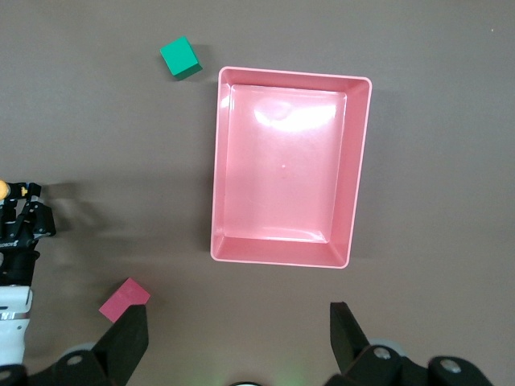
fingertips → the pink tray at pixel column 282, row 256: 41.4 centimetres
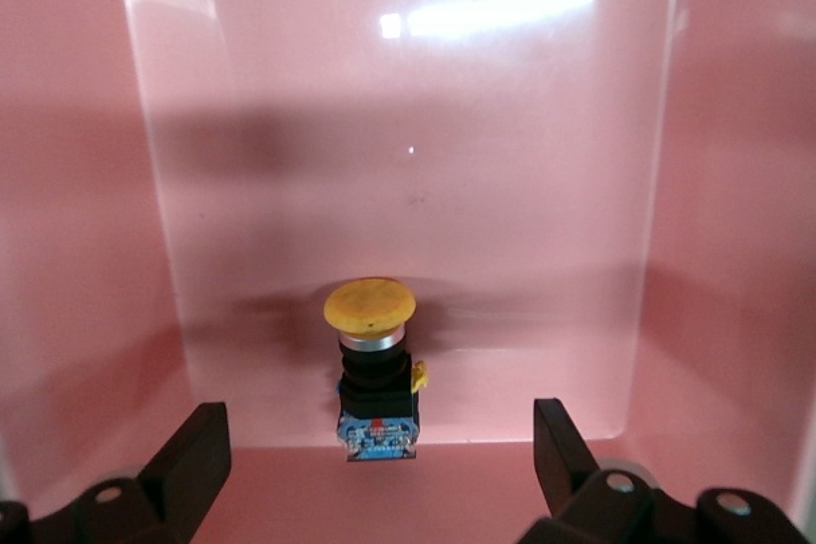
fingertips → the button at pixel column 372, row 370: 5.5 centimetres
